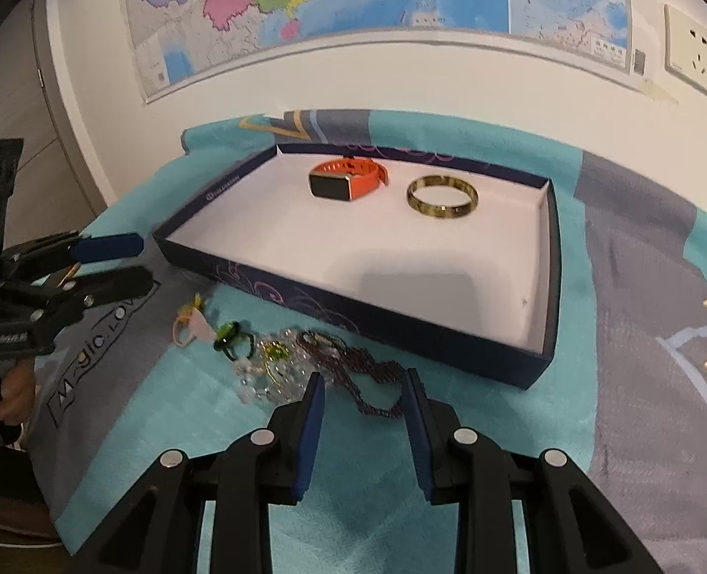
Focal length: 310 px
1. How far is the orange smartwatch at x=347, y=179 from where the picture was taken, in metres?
0.244 metres
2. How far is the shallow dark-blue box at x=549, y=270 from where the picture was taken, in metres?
0.161 metres
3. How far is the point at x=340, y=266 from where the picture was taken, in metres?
0.206 metres
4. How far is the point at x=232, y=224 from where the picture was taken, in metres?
0.265 metres
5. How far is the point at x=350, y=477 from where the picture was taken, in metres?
0.114 metres
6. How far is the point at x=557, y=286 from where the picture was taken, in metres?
0.133 metres
